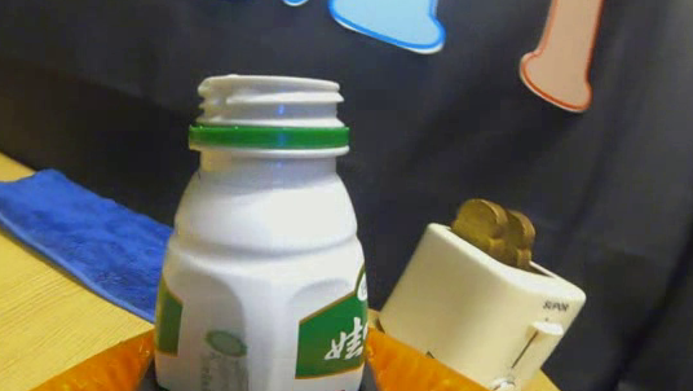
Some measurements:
Prompt: whether the spot at pixel x=398, y=113 is farther from the viewer than the spot at pixel x=312, y=178
Answer yes or no.
Response: Yes

Prompt: The spot at pixel x=264, y=22 — depth? (Unit: metres) No need to be exact. Leave out the unit.
Response: 0.46

Prompt: How far into the scene is the spot at pixel x=176, y=47, counting from the camera? (Unit: metres) No need to be exact. Leave out the unit.
Response: 0.46

Prompt: Is the spot at pixel x=115, y=20 further back in the scene than the spot at pixel x=533, y=39? Answer yes or no.
Response: No

Prompt: What's the depth to the spot at pixel x=512, y=114? (Unit: metres) No need to be exact. Leave out the unit.
Response: 0.54

Prompt: Distance from the spot at pixel x=398, y=113 to the spot at pixel x=115, y=20? (Unit: metres) No need to be exact. Leave out the unit.
Response: 0.40

